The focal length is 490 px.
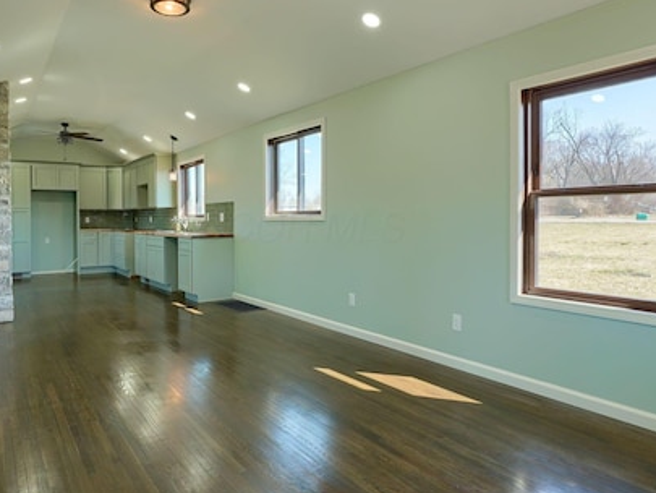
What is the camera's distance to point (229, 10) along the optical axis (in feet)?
13.1

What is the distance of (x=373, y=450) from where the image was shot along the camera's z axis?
8.55 ft

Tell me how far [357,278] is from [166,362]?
196 cm

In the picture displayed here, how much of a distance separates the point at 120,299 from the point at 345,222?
4.08 metres

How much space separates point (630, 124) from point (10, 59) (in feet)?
16.6

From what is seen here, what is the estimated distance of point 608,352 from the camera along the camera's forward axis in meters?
3.06

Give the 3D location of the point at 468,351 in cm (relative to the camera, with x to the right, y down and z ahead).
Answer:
(106, 79, 386)

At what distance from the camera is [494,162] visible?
359 cm

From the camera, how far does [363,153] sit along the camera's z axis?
477 centimetres

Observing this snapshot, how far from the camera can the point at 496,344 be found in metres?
3.66

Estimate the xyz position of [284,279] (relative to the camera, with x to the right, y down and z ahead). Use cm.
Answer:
(-56, 40, 607)

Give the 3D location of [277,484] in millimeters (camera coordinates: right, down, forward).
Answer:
(-234, 1068, 2256)

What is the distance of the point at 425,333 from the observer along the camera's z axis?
420 cm

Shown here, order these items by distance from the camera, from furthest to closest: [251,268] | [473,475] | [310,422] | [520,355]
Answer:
[251,268] > [520,355] > [310,422] > [473,475]

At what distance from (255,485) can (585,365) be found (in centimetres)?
215

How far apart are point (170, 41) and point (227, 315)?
317 cm

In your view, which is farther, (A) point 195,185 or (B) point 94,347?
(A) point 195,185

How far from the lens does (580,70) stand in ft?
10.1

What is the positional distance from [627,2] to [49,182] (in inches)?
399

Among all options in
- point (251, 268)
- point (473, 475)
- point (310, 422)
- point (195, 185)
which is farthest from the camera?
point (195, 185)

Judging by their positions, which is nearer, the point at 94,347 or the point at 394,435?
the point at 394,435

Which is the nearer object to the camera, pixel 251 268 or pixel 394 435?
pixel 394 435

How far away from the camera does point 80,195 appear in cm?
1036
